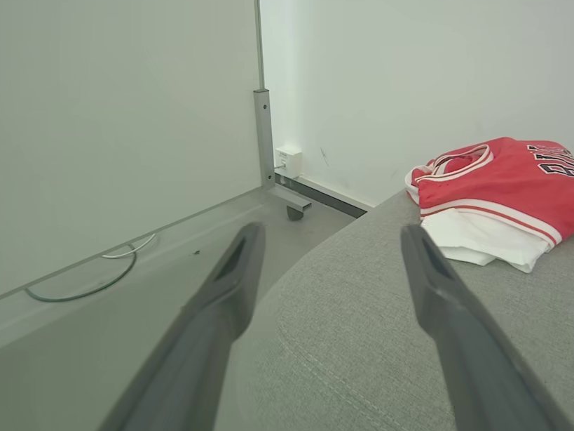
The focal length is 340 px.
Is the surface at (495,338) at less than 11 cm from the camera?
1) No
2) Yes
2
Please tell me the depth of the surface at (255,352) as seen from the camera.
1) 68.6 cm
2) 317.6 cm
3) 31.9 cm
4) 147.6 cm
3
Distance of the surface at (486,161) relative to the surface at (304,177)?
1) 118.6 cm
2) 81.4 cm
2
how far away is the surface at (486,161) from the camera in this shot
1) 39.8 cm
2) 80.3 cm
1
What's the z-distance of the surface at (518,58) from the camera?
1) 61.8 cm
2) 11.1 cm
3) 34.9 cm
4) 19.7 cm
1
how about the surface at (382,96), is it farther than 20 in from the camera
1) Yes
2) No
1
